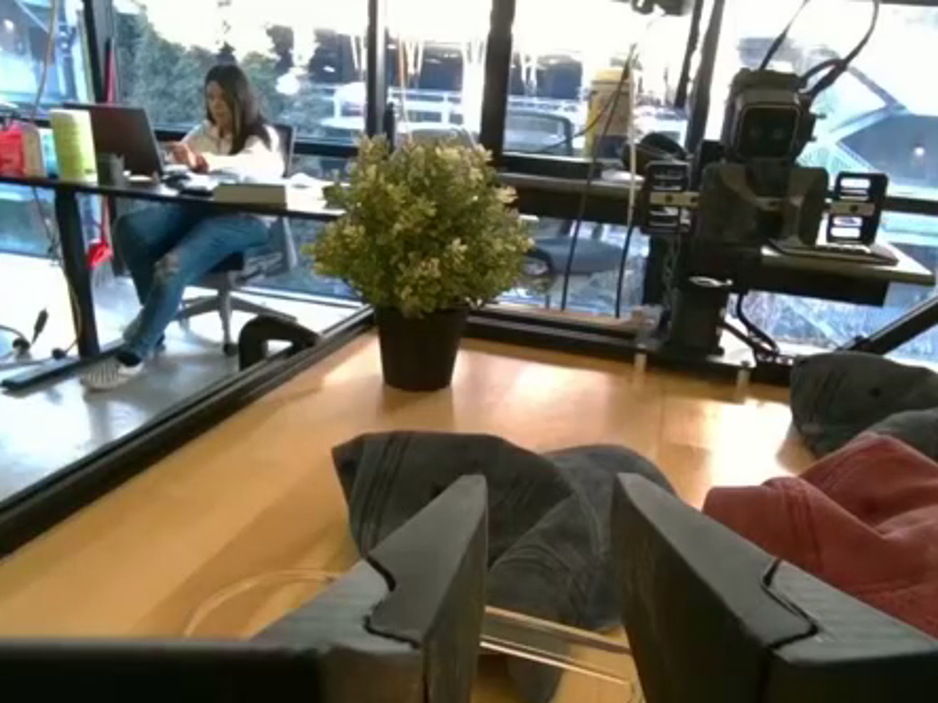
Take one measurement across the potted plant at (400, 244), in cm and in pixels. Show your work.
Physical span ≈ 15.9 cm
Edge pixels: (327, 196), (486, 300)
Span in the image = √((486 − 327)² + (300 − 196)²) = 190 px
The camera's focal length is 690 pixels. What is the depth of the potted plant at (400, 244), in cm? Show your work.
Distance = focal length × physical span / span in the image = 690 × 15.9 / 190 = 57.7 cm
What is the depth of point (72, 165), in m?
2.264
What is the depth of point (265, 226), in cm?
312.1
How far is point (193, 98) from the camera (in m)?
3.716
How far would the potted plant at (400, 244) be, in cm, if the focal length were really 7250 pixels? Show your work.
Distance = focal length × physical span / span in the image = 7250 × 15.9 / 190 = 606.7 cm
